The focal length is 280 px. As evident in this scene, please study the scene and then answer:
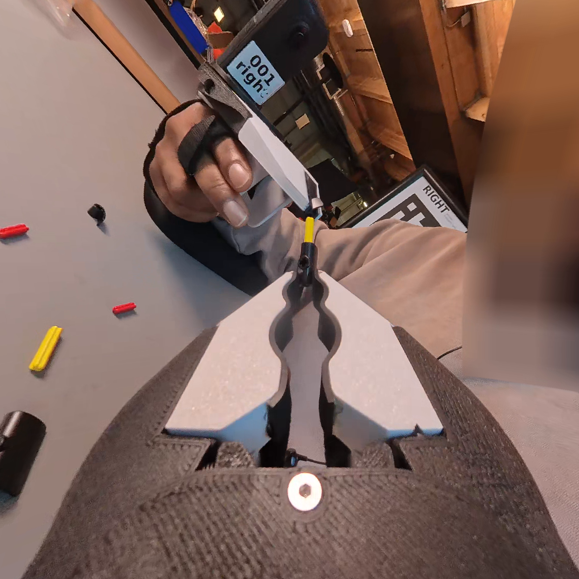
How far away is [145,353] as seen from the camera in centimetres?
17.9

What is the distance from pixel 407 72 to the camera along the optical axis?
3740 millimetres

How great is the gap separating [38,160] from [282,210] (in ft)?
0.843

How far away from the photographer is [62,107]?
0.273 metres

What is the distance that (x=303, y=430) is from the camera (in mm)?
227

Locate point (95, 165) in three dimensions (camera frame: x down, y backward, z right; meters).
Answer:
(-0.106, -0.260, -0.166)

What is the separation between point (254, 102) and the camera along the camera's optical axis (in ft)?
0.861

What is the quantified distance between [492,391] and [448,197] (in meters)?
0.694

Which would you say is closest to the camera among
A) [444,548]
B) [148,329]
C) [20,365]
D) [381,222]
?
[444,548]

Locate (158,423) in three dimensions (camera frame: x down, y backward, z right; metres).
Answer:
(0.031, -0.066, -0.030)

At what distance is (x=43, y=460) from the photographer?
0.110 metres

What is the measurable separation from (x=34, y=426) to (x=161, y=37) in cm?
129.5

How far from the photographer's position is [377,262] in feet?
1.087

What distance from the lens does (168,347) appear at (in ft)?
0.647

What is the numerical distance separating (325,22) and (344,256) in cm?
24.2

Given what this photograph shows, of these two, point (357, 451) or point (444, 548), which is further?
point (357, 451)

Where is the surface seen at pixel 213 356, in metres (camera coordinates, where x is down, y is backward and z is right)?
(0.020, -0.084, -0.022)

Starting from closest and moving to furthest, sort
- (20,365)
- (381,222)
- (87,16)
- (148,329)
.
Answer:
(20,365) → (148,329) → (381,222) → (87,16)

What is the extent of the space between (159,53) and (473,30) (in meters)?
4.311

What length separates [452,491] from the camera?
0.049 m

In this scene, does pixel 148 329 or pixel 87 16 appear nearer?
pixel 148 329

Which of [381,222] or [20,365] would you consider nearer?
[20,365]
